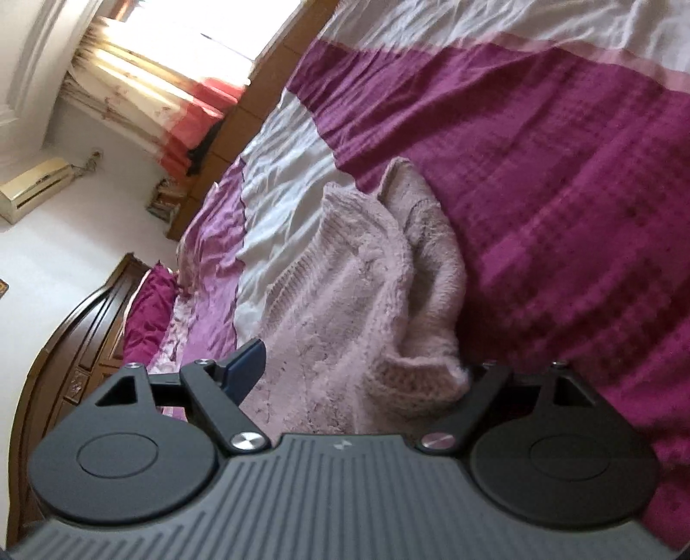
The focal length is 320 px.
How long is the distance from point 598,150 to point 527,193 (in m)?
0.042

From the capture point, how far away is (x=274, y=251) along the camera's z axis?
43.4cm

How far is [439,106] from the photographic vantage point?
0.677 ft

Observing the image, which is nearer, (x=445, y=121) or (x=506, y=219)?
(x=506, y=219)

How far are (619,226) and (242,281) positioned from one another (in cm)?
51.0

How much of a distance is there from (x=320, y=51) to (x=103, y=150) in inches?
101.59

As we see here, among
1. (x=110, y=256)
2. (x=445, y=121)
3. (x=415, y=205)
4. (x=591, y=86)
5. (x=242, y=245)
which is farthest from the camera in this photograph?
(x=110, y=256)

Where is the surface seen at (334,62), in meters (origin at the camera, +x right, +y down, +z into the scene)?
(-0.025, -0.500, 0.668)

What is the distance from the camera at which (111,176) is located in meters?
2.270

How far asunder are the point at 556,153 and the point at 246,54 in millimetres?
2779

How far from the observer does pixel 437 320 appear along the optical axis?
0.118 metres

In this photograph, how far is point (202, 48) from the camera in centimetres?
197.5

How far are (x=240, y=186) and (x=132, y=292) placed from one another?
4.389 feet

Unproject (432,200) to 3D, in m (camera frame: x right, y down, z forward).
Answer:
(0.049, -0.038, 0.174)

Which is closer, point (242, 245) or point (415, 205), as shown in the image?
point (415, 205)

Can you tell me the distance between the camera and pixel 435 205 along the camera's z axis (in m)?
0.169

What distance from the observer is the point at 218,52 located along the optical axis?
6.694 feet

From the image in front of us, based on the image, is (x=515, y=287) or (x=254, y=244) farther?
(x=254, y=244)

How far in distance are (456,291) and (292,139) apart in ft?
1.982

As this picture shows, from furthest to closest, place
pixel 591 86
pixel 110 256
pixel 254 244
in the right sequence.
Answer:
1. pixel 110 256
2. pixel 254 244
3. pixel 591 86

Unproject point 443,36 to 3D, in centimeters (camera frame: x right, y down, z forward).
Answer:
(10.9, -25.5, 27.4)

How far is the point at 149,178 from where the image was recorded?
7.666 ft

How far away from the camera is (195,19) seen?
73.09 inches
